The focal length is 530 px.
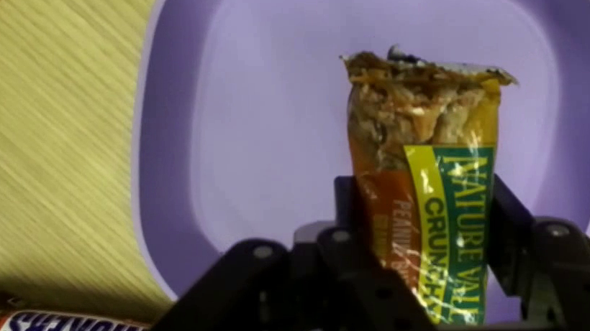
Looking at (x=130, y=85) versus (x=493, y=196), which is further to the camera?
(x=130, y=85)

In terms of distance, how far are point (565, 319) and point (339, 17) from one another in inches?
6.22

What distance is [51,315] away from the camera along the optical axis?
10.13 inches

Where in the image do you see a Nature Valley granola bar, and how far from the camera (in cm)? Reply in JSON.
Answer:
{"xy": [432, 114], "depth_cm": 14.0}

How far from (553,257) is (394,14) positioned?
13.1cm

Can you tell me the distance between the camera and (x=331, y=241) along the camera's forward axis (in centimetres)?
12.6

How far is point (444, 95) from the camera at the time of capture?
139 millimetres

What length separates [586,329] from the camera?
82 mm

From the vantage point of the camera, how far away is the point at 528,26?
0.202 m

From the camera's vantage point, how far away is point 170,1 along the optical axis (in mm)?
197

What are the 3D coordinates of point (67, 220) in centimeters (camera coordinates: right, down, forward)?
(-11.1, 2.7, 26.5)

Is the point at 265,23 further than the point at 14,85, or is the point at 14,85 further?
the point at 14,85

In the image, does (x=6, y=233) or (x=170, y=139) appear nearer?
(x=170, y=139)

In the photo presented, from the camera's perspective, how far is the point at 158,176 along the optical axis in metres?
0.229

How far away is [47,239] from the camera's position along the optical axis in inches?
10.62

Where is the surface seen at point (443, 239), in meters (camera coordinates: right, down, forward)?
(0.042, 0.021, 0.146)

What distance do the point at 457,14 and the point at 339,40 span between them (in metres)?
0.049

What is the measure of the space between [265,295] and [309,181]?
4.97 inches
